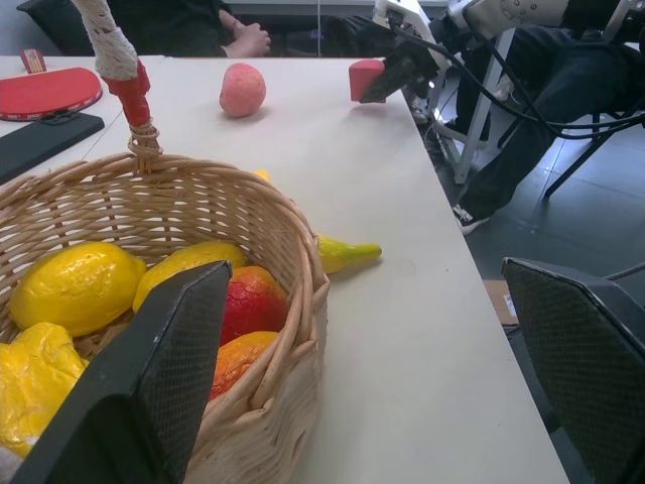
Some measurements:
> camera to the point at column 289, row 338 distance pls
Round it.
roughly 0.15 meters
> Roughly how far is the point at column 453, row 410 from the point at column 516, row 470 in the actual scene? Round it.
roughly 0.04 meters
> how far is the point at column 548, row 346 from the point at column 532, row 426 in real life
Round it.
roughly 0.20 meters
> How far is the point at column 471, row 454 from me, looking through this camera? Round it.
roughly 0.23 meters
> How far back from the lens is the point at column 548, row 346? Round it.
roughly 0.08 meters
